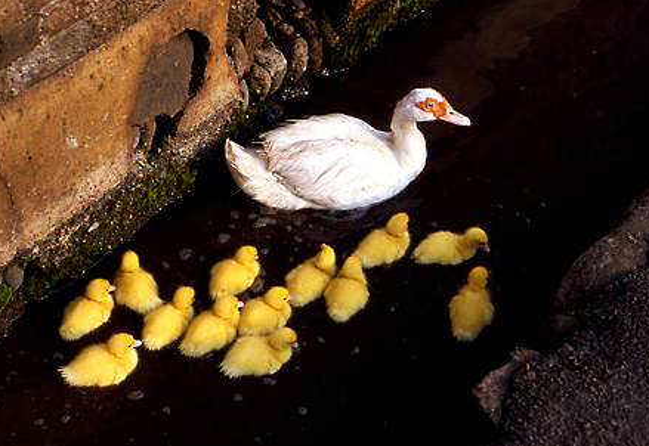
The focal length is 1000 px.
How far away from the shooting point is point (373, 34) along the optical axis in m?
7.48

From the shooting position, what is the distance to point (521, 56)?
755cm

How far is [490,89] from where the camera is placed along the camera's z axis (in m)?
7.21

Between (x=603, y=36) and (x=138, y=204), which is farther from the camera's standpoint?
(x=603, y=36)

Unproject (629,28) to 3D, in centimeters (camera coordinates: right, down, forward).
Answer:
(234, -150, 791)

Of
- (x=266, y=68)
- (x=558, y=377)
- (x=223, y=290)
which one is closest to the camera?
(x=558, y=377)

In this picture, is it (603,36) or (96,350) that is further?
(603,36)

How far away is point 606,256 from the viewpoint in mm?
5160

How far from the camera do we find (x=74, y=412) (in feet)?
16.0

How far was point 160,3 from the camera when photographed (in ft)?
16.9

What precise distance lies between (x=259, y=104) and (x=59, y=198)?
187cm

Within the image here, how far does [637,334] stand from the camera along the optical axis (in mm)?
4643

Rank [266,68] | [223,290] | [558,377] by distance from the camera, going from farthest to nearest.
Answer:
[266,68]
[223,290]
[558,377]

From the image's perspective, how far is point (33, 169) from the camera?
16.0ft

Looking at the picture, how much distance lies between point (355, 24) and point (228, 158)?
2018mm

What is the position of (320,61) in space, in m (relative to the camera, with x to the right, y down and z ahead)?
(-0.03, -1.15, 7.10)

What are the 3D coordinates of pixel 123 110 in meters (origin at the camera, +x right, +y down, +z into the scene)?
(-1.07, -0.60, 5.28)

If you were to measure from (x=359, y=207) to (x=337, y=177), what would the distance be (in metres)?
0.42

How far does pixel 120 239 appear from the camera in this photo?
226 inches

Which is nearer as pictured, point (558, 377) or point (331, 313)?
point (558, 377)

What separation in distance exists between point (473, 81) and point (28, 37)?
376cm

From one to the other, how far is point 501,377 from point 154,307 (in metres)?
1.88

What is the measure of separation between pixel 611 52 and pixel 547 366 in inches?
151
